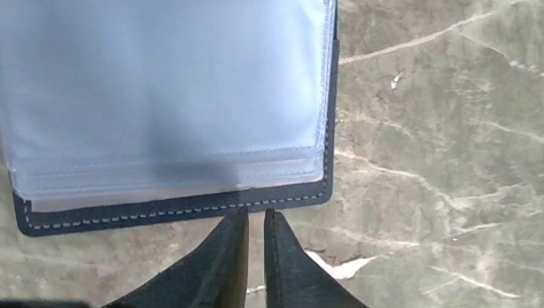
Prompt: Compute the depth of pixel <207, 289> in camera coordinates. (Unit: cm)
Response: 9cm

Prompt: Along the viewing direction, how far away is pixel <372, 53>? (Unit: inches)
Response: 7in

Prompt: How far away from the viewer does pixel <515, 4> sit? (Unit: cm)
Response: 18cm

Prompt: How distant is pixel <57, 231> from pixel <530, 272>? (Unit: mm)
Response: 200mm

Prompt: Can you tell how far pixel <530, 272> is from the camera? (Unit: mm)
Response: 223mm

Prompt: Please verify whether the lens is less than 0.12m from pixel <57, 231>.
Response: No

